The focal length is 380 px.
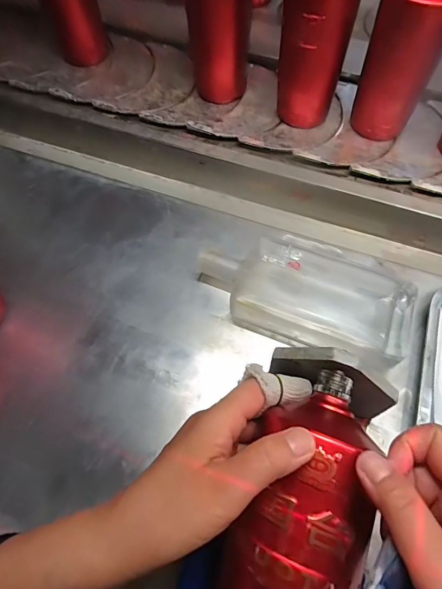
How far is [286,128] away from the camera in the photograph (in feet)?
1.651

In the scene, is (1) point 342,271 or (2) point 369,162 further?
(2) point 369,162

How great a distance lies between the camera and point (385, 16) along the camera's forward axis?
14.57 inches

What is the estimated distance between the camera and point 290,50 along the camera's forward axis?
1.392ft

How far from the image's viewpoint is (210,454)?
8.99 inches

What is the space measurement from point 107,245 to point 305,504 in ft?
1.200

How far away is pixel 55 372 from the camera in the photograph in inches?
15.85

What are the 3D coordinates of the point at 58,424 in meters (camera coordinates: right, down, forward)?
(-0.155, 0.120, 0.379)

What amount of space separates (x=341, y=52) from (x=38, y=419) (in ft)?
1.720

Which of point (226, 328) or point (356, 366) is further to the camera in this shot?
point (226, 328)

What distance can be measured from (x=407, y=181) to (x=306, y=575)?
1.392ft

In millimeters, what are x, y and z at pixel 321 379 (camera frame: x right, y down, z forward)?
(72, 58, 274)

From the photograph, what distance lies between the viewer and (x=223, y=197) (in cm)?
53.1

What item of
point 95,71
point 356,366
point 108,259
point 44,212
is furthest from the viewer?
point 95,71

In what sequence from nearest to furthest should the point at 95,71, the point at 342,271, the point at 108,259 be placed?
the point at 342,271
the point at 108,259
the point at 95,71

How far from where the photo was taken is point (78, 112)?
0.558 meters

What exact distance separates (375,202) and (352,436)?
0.307 meters

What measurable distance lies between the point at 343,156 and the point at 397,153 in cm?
7.7

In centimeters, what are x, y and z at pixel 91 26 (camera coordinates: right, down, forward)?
(-21.4, -44.3, 58.1)

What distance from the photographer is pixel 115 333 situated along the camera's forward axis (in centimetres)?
42.0

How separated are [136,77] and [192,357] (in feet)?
1.563

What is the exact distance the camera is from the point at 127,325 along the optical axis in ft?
1.386
